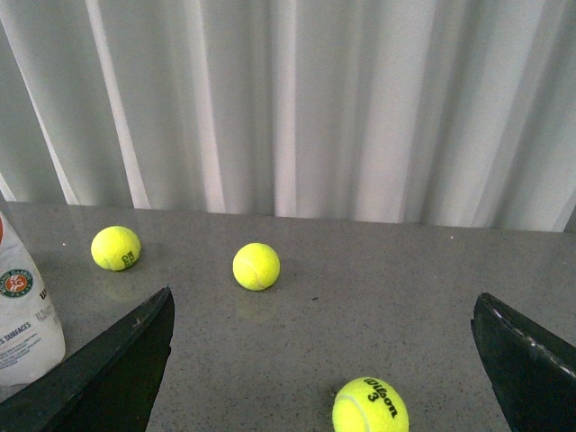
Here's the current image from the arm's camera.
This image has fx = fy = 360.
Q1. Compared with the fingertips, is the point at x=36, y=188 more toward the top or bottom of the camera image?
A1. top

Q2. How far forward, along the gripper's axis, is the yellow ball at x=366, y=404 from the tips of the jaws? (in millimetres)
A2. 109mm

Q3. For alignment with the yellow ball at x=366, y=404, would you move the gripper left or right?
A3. right

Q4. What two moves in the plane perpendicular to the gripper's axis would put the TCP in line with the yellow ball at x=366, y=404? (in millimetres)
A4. right: 59mm and down: 219mm

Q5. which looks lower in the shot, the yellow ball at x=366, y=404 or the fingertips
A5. the yellow ball at x=366, y=404

